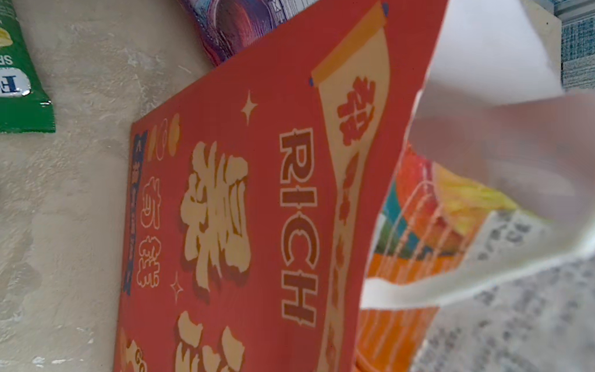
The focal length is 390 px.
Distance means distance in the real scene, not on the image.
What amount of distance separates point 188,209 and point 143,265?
7.9 centimetres

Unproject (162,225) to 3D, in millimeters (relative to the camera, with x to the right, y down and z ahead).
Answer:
(-71, 20, 217)

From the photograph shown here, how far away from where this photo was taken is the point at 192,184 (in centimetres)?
18.4

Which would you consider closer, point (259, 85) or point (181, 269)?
point (259, 85)

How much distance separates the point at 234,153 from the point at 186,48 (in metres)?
0.207

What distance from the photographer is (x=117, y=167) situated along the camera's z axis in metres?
0.295

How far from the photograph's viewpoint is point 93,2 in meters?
0.290

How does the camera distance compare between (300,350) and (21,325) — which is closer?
(300,350)

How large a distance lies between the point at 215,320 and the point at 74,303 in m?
0.179

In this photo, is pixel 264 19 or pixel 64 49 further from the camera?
pixel 264 19

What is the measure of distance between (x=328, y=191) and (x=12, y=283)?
0.255 metres

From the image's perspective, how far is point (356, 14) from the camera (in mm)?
99

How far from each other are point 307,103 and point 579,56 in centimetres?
82.2

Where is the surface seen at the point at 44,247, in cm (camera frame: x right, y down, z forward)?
(-16.4, 3.9, 27.2)

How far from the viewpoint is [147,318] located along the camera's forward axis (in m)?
0.224

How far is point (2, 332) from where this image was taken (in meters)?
0.259

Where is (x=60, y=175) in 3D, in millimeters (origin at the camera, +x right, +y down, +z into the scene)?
(-157, -6, 277)

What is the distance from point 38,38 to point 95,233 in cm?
12.5

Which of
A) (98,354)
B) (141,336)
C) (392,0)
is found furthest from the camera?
(98,354)

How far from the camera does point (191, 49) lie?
1.068 ft

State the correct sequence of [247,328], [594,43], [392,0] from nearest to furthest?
[392,0]
[247,328]
[594,43]

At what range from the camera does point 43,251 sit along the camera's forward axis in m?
0.271

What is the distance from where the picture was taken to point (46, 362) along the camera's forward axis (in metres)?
0.270
